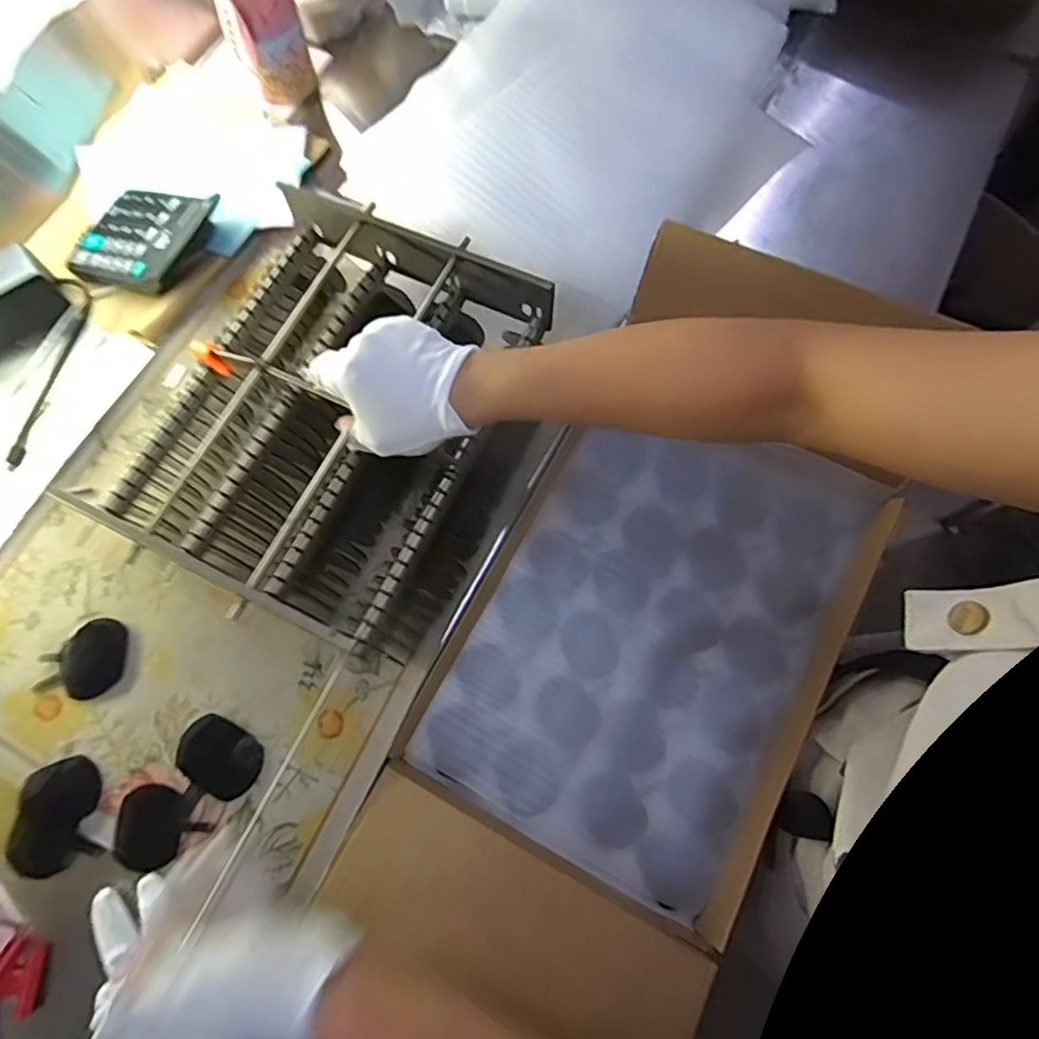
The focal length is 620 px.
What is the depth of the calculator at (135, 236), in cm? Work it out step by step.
Edge pixels: (68, 268), (219, 199)
True size ≈ 16.7 cm
Apparent size = sqrt((219 - 68)^2 + (268 - 199)^2) = 166 px
Distance = focal length * true size / apparent size = 620 * 16.7 / 166 = 62.4 cm
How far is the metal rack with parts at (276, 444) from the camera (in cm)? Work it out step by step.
Edge pixels: (432, 237), (240, 587)
True size ≈ 32.0 cm
Apparent size = sqrt((432 - 240)^2 + (587 - 237)^2) = 399 px
Distance = focal length * true size / apparent size = 620 * 32.0 / 399 = 49.7 cm
